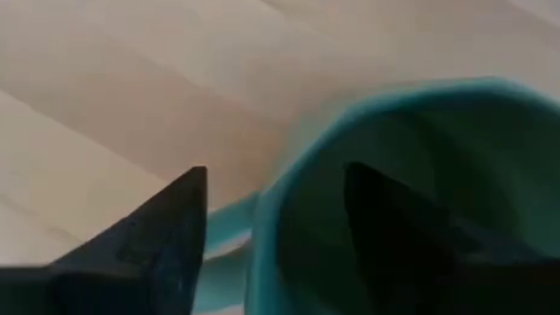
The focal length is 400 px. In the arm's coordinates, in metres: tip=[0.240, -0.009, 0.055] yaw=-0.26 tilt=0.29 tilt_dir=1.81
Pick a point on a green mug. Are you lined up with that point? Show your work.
Green mug: pixel (459, 202)
Where the gripper would land: (285, 142)
Gap right in the picture ≈ 0.070 m
Gap up in the picture ≈ -0.021 m
Picture right, in the arm's axes = (cos(yaw), sin(yaw)) = (cos(-0.26), sin(-0.26)) = (0.966, -0.257)
Picture up, in the arm's axes = (-sin(yaw), cos(yaw)) = (0.257, 0.966)
Move = gap right · picture right + gap up · picture up = 0.070 · (0.966, -0.257) + (-0.021) · (0.257, 0.966) = (0.062, -0.038) m
New position = tip + move = (0.240, -0.009) + (0.062, -0.038) = (0.302, -0.047) m
Distance to move = √(0.062² + (-0.038)²) = 0.073 m
Lined up (within 0.02 m)? 0.073 ≥ 0.02, so no
